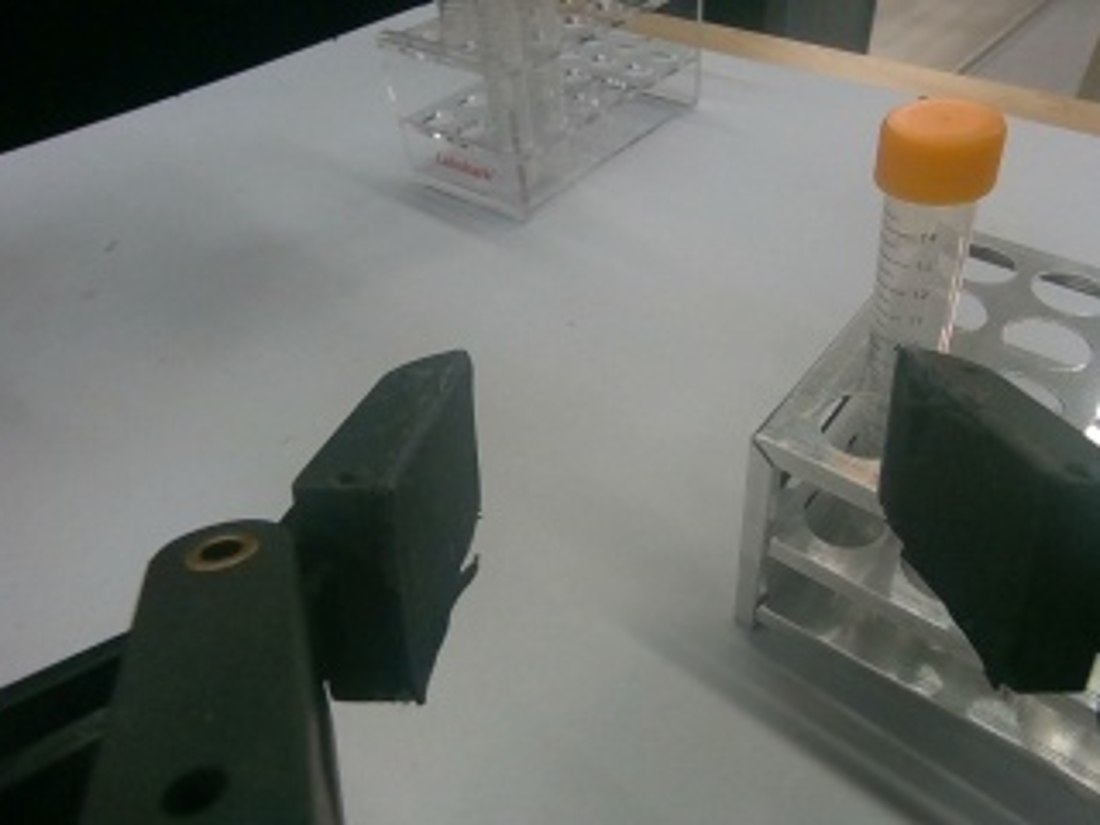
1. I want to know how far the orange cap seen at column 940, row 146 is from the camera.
approx. 125 millimetres
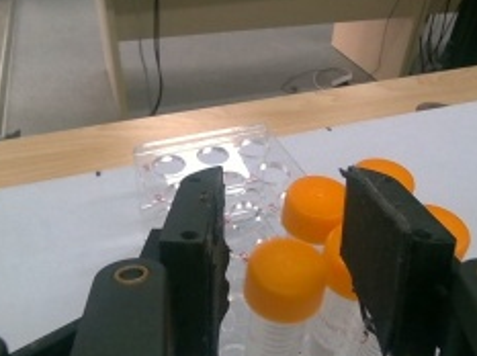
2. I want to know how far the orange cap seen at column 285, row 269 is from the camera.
approx. 118 millimetres
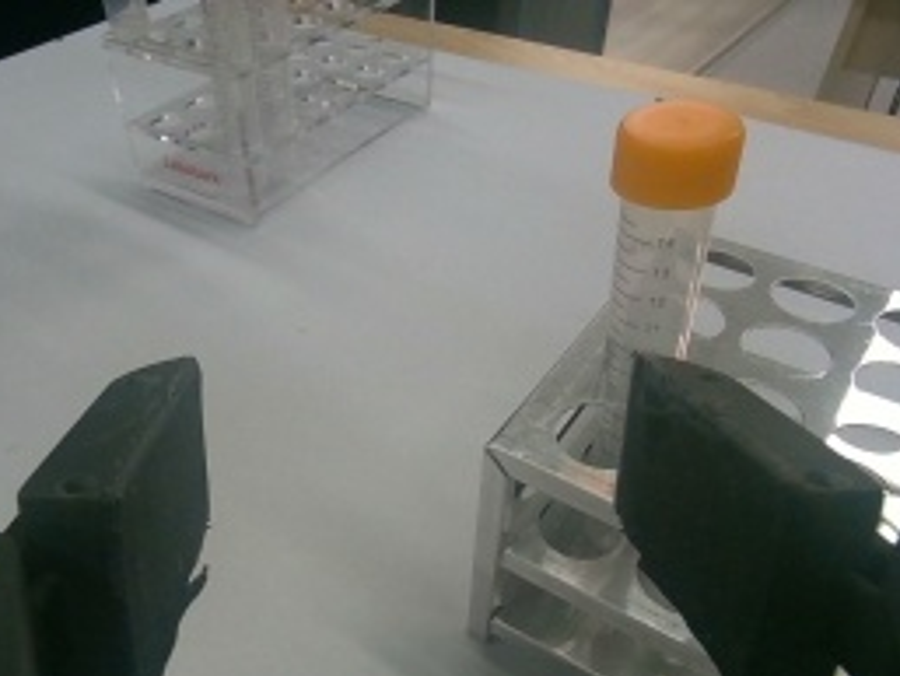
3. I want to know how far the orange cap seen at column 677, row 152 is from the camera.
approx. 125 millimetres
